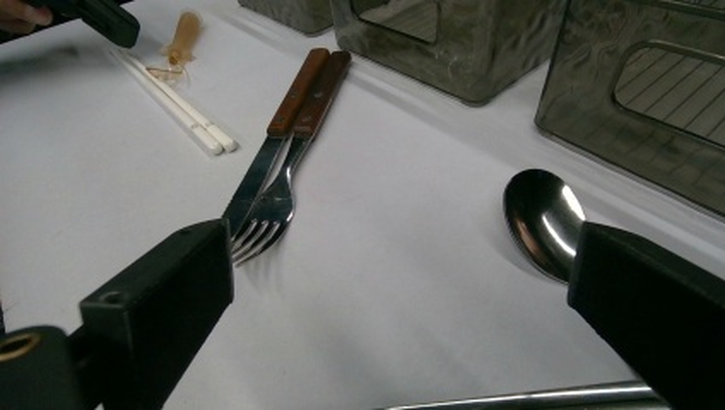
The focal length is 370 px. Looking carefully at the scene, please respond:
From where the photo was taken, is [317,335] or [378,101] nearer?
[317,335]

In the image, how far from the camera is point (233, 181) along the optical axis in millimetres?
217

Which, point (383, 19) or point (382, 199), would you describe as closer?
point (382, 199)

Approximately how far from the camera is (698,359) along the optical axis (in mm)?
62

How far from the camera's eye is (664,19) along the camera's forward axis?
0.138m

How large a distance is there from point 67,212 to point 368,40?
0.228 m

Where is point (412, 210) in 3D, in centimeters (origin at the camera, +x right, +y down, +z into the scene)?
(2.5, 0.3, 18.5)

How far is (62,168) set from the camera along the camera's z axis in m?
0.251

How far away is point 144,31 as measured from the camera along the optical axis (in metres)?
0.401

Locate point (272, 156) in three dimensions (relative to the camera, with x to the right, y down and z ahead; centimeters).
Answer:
(-5.3, -2.9, 22.0)

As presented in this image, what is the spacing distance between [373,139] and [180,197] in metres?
0.119

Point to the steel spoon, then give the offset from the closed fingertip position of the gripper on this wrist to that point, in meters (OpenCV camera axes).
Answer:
(541, 219), offset (0.065, -0.001, 0.041)

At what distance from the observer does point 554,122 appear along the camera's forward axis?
0.648 feet

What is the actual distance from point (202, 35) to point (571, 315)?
39.9 centimetres

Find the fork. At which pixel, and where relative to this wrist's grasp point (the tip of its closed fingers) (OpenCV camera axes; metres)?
(272, 205), offset (-0.056, -0.006, 0.083)

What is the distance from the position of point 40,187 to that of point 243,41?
8.06 inches

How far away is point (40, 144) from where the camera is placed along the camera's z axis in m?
0.276

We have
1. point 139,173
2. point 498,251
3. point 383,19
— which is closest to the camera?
point 498,251

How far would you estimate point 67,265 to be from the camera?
19.2cm

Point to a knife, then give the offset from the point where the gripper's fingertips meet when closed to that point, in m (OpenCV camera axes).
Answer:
(279,128), offset (-0.060, -0.054, 0.117)
